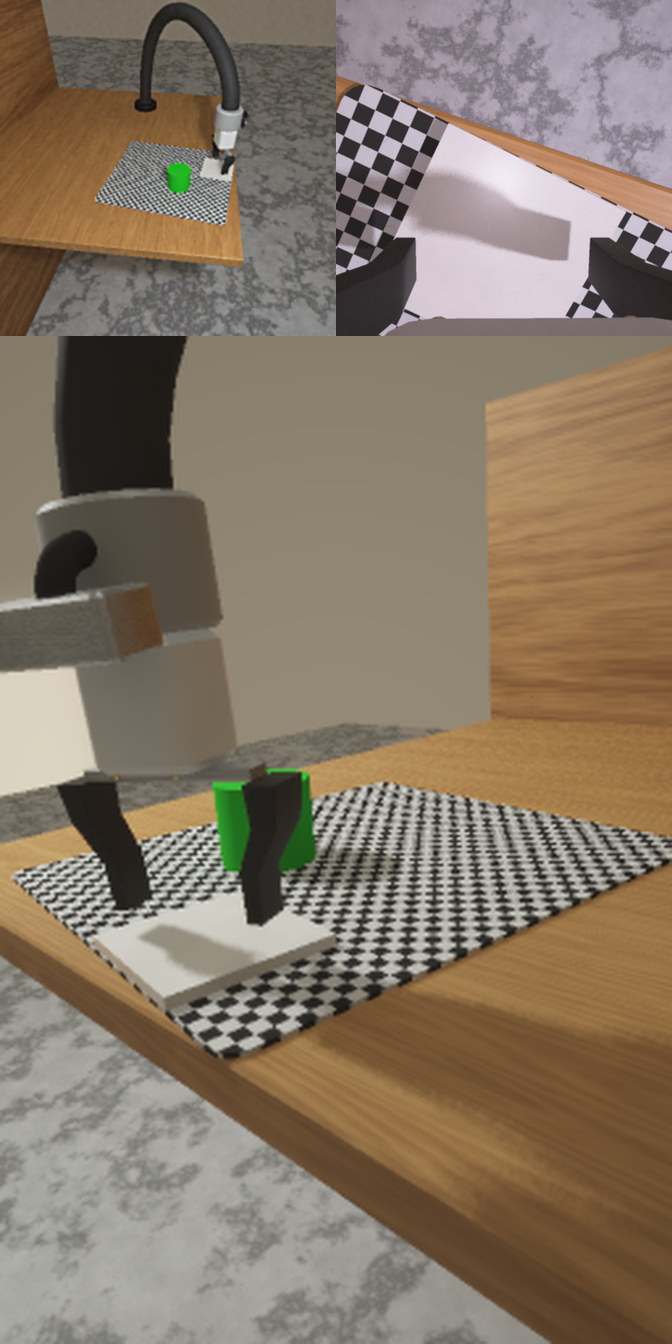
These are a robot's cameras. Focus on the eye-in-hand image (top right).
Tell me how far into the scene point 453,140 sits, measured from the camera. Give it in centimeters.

13.2

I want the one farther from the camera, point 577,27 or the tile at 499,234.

point 577,27

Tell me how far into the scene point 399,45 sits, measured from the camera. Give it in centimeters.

87.0

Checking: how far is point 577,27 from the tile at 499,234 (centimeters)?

89.1

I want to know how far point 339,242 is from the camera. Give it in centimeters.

14.3

